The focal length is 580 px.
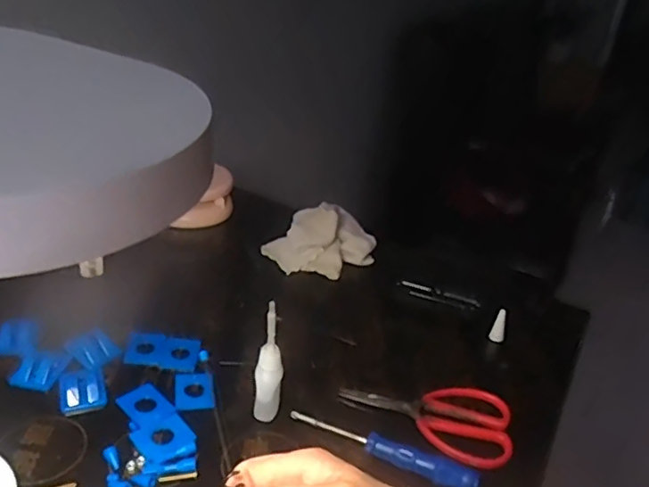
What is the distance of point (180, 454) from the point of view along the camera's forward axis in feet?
1.412

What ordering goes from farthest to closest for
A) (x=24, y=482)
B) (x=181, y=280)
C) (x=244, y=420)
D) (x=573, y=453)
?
(x=573, y=453), (x=181, y=280), (x=244, y=420), (x=24, y=482)

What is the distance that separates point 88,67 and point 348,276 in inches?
21.43

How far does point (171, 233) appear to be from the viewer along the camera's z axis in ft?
2.417

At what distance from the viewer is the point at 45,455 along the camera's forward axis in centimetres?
42.2

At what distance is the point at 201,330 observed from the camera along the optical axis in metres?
0.568

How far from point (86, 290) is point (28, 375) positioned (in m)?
0.133

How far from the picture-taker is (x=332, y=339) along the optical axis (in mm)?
573

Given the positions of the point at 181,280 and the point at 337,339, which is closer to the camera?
the point at 337,339

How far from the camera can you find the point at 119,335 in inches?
21.44

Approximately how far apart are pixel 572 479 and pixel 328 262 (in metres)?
1.530

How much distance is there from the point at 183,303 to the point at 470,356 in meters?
0.301

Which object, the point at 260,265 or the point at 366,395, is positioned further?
the point at 260,265

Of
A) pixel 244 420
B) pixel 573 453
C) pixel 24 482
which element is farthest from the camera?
pixel 573 453

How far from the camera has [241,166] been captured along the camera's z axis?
7.092ft

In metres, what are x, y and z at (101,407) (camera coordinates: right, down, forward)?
(-0.180, 0.132, 0.466)

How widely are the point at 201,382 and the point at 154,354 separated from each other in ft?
0.188

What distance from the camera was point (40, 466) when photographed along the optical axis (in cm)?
41.4

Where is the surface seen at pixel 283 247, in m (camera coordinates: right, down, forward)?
(-0.049, 0.005, 0.704)

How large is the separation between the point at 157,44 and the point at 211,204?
1.900ft

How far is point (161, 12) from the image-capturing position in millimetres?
1151

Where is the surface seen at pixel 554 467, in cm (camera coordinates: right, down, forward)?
(73.0, 71.3, 184.1)

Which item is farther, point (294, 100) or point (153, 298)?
point (294, 100)
